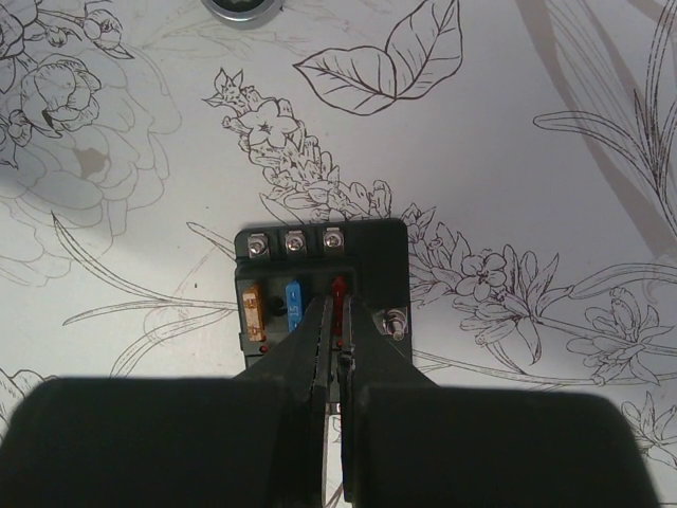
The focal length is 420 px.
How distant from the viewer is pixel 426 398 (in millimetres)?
36

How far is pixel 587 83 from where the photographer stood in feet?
0.53

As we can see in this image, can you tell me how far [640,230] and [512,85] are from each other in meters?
0.08

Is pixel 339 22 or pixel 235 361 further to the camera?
pixel 235 361

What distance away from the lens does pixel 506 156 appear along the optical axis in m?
0.17

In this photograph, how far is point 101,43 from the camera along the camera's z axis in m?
0.16

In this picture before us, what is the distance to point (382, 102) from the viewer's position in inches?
6.42

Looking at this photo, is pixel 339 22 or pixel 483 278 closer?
pixel 339 22

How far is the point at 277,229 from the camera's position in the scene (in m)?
0.17

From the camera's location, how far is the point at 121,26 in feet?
0.51

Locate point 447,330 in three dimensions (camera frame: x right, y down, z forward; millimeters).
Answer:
(47, 33, 183)

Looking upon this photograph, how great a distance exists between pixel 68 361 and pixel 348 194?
0.14 m

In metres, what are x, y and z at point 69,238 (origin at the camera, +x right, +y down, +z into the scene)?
(-0.114, -0.007, 0.172)

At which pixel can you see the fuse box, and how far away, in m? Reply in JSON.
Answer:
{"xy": [321, 265], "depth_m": 0.166}

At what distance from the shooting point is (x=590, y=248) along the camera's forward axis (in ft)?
0.58

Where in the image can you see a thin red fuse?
[339, 291]

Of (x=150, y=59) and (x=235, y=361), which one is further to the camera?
(x=235, y=361)

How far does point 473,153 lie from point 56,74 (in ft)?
0.55

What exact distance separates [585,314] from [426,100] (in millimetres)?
117
